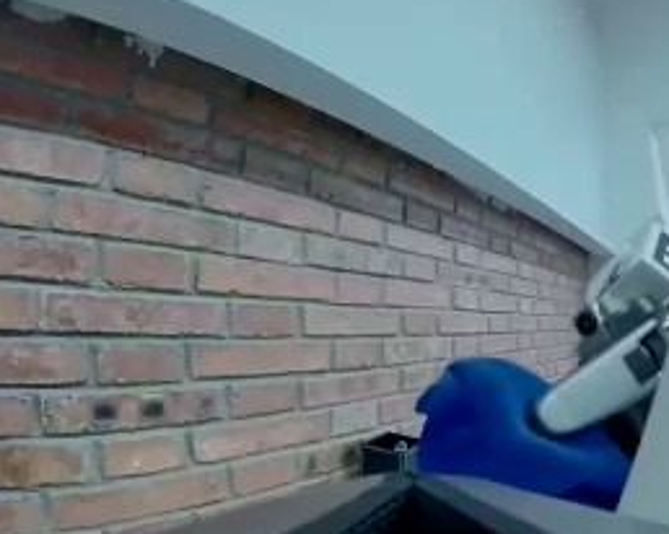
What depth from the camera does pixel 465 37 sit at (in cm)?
78.8

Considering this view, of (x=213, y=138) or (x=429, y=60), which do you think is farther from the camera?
(x=429, y=60)

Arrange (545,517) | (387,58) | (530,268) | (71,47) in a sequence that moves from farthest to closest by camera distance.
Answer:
(530,268) > (387,58) > (71,47) > (545,517)

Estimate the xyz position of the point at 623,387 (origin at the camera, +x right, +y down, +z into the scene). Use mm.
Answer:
(149, 64, 164)

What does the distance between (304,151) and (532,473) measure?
24.30 inches

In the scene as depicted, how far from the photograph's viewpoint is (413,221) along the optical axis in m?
0.840

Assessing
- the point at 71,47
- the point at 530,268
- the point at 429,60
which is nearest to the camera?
the point at 71,47

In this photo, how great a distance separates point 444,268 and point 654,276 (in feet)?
2.336

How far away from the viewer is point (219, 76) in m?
0.574

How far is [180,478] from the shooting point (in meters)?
0.496

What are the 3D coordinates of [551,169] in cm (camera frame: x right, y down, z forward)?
(66.3, -31.2, 107.6)

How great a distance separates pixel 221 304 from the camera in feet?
1.848

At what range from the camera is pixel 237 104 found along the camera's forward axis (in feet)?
1.945

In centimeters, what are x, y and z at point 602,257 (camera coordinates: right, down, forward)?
(131.4, -5.3, 164.1)

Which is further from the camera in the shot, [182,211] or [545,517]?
[182,211]

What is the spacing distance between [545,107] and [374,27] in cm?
79.6

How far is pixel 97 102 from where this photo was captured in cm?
46.6

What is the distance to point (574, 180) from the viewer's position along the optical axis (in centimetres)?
122.9

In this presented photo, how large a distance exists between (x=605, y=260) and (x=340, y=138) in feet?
5.282

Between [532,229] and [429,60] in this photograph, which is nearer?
[429,60]

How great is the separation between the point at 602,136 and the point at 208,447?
2.089 meters

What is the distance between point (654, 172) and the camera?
1.494 metres

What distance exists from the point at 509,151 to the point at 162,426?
91.9 cm
